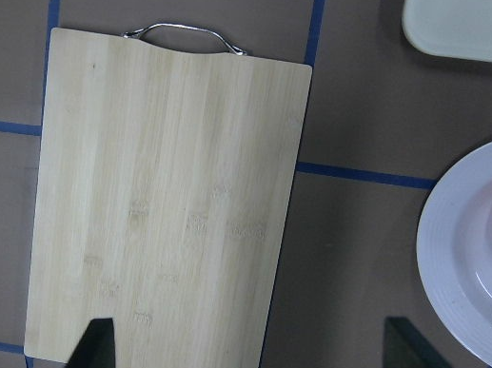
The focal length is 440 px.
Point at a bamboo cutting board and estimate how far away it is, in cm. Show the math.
Position in the image: (168, 145)
Opposite edges: (37, 192), (283, 229)
Size in the image = √((283 − 37)² + (229 − 192)²) = 249 px
True size ≈ 24.0 cm
Depth = focal length × true size ÷ size in the image = 440 × 24.0 ÷ 249 = 42.4 cm
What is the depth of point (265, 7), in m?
0.397
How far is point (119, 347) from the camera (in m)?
0.449
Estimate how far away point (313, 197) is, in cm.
42.4
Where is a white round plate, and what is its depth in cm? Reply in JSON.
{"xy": [465, 247], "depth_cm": 41.6}
